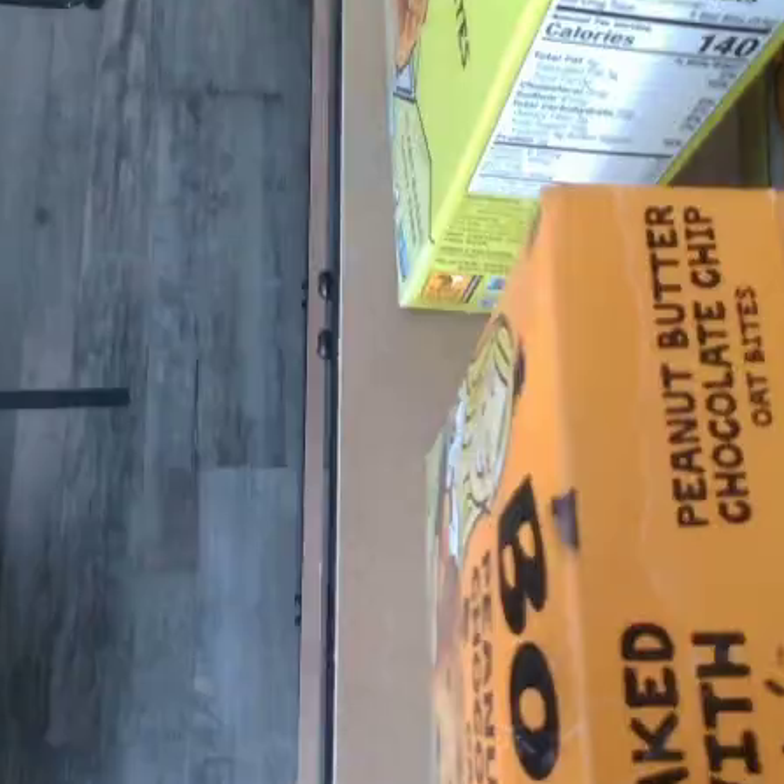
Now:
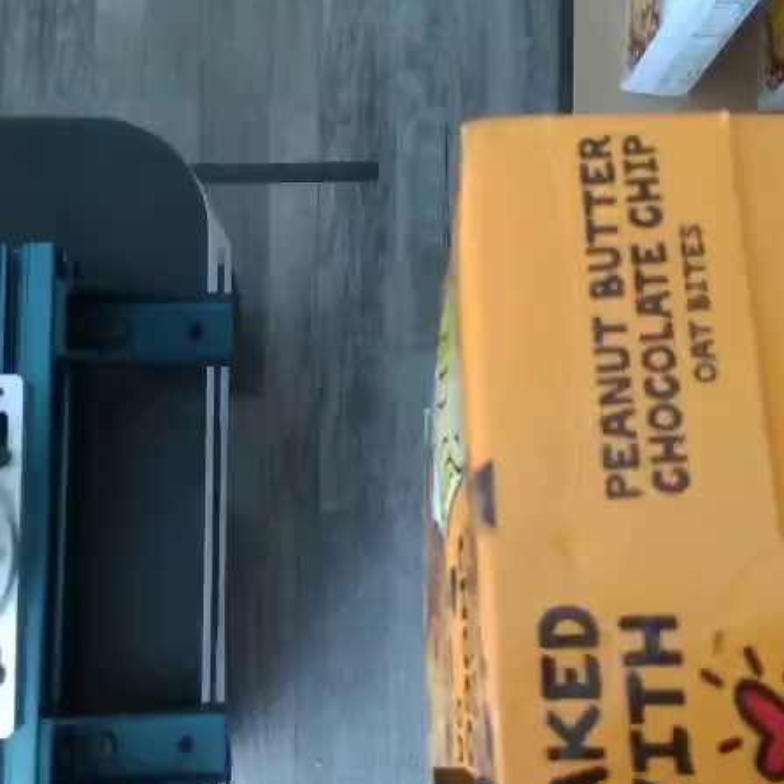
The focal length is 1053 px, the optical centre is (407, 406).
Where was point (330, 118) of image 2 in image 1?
[84, 348]
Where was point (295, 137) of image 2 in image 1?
[48, 367]
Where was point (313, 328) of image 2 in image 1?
[53, 551]
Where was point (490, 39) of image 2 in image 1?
[240, 279]
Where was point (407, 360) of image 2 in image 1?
[148, 581]
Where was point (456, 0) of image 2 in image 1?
[210, 245]
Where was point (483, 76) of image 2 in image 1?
[233, 312]
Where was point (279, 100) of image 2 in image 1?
[35, 332]
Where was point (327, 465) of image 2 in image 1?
[58, 692]
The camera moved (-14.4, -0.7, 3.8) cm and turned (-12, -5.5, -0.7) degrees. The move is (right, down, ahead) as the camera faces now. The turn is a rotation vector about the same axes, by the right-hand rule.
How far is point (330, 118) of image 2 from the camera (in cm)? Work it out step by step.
In image 1: (84, 348)
Lens distortion: small
Corrected for the turn = (84, 348) rotated by (12, 5.5, 0.7) degrees = (185, 122)
Disparity in x = 185 - 330 = -145 px
Pixels from centre = 185 - 407 = -222 px
Depth = (focal length × move right - pixels from centre × move ahead) / disparity = (1053 × (-14.4) - (-222) × 3.8) / (-145) = (-15163.2 - (-843.6)) / (-145) = -14319.6 / (-145) = 98.8 cm
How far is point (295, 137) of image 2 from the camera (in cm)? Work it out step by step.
In image 1: (48, 367)
Lens distortion: small
Corrected for the turn = (48, 367) rotated by (12, 5.5, 0.7) degrees = (151, 141)
Disparity in x = 151 - 295 = -144 px
Pixels from centre = 151 - 407 = -256 px
Depth = (focal length × move right - pixels from centre × move ahead) / disparity = (1053 × (-14.4) - (-256) × 3.8) / (-144) = (-15163.2 - (-972.8)) / (-144) = -14190.4 / (-144) = 98.5 cm
